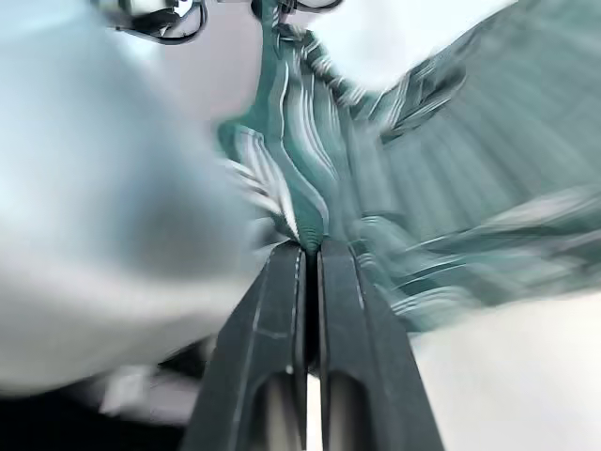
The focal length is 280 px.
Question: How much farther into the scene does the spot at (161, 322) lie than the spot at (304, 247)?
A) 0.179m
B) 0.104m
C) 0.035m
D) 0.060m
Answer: B

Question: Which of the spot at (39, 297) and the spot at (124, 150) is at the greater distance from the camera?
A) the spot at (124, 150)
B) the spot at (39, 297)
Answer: A

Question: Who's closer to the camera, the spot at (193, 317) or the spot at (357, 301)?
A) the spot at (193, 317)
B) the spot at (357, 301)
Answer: B

